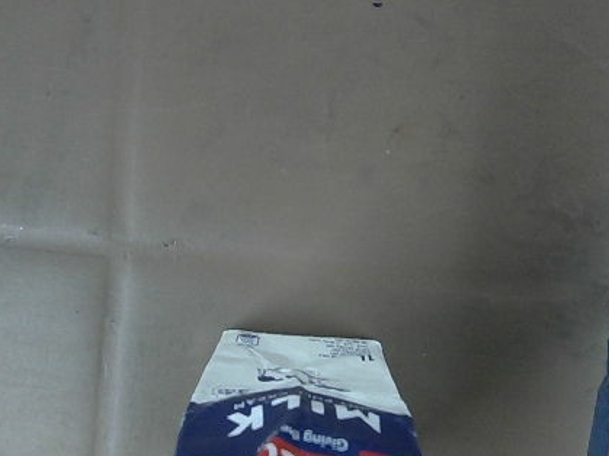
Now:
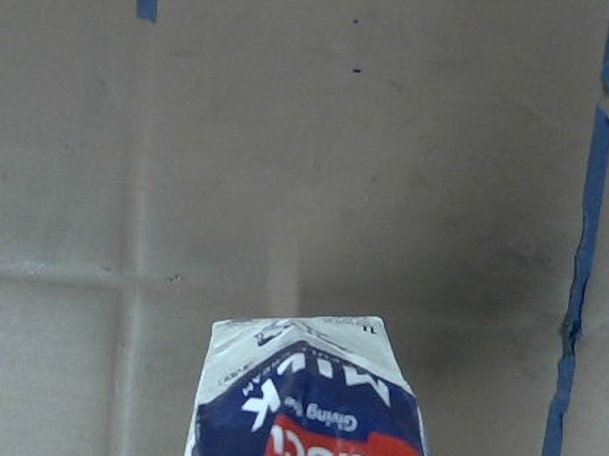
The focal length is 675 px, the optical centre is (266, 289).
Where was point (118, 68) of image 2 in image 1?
[106, 4]
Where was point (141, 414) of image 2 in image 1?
[132, 398]
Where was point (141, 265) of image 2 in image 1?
[132, 228]
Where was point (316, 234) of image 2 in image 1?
[330, 193]
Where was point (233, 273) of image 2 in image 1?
[236, 238]
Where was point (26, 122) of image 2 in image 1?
[3, 66]
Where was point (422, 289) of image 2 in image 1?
[452, 256]
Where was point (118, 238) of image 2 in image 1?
[106, 198]
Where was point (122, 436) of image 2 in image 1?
[111, 423]
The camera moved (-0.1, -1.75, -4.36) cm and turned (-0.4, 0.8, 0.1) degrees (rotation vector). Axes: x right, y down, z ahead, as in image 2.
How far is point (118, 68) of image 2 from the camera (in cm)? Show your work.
Same point in image 1: (106, 4)
Lens distortion: small
Without the rotation = (106, 4) rotated by (0.4, -0.8, -0.1) degrees = (95, -2)
Parallax in y = -2 - 68 = -70 px
Pixels from centre = -2 - 289 = -291 px
Depth = (focal length * move down - pixels from centre * move ahead) / parallax = (675 * (-1.75) - (-291) * (-4.36)) / (-70) = (-1181.25 - 1268.76) / (-70) = -2450.01 / (-70) = 35.0 cm
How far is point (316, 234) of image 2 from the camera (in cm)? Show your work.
Same point in image 1: (330, 193)
Lens distortion: small
Without the rotation = (330, 193) rotated by (0.4, -0.8, -0.1) degrees = (320, 188)
Parallax in y = 188 - 234 = -46 px
Pixels from centre = 188 - 289 = -101 px
Depth = (focal length * move down - pixels from centre * move ahead) / parallax = (675 * (-1.75) - (-101) * (-4.36)) / (-46) = (-1181.25 - 440.36) / (-46) = -1621.61 / (-46) = 35.3 cm
